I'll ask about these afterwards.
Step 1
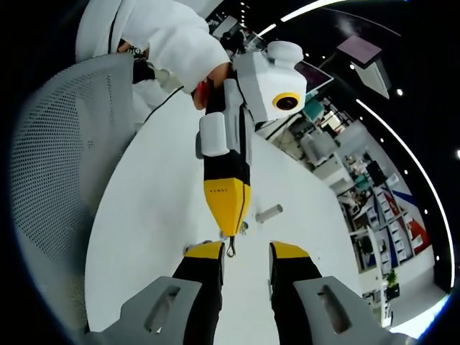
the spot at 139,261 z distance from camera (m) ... 0.151
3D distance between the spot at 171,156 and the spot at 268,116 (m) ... 0.216
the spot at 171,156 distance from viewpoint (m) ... 0.289
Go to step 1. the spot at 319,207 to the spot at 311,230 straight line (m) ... 0.189
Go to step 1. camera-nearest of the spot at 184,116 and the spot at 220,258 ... spot at 220,258
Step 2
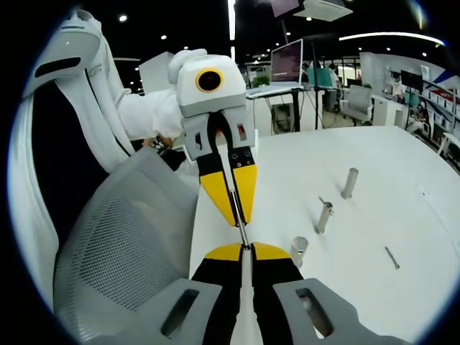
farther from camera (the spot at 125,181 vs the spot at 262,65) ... spot at 262,65
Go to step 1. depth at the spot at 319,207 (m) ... 0.610
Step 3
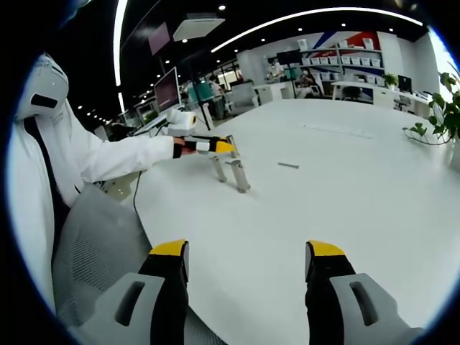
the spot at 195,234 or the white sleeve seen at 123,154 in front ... spot at 195,234
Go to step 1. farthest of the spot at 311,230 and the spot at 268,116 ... spot at 311,230
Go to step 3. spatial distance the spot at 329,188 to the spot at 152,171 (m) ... 0.601
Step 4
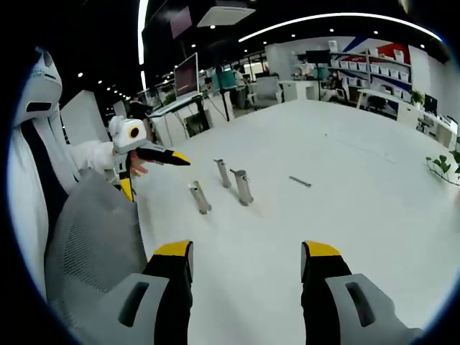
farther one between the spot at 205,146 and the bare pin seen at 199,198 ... spot at 205,146
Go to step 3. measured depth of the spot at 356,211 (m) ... 0.184
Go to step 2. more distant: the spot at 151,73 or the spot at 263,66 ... spot at 263,66
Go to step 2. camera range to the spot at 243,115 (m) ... 0.159
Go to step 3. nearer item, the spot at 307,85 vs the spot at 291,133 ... spot at 291,133
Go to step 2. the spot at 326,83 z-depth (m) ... 1.267
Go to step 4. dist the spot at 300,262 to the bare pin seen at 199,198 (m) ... 0.187
